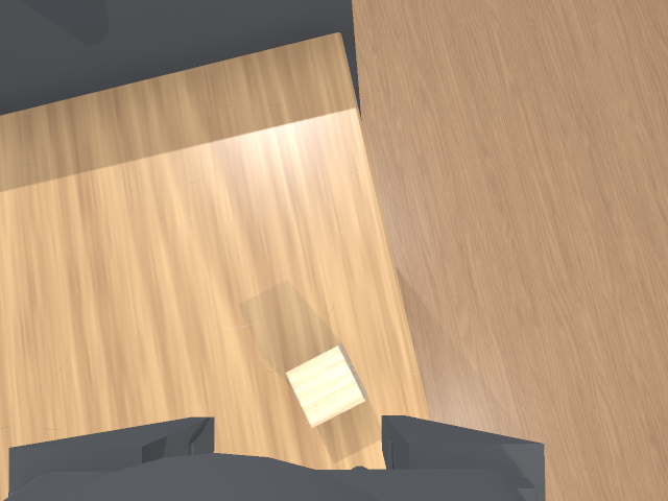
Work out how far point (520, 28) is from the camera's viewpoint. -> roughly 1.346 m
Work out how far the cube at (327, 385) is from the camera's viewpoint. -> roughly 0.294 m
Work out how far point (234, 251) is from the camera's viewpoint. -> roughly 0.349 m
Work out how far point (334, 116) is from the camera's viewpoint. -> roughly 0.357 m
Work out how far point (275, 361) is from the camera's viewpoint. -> roughly 0.335 m
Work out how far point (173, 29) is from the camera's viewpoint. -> roughly 0.325 m
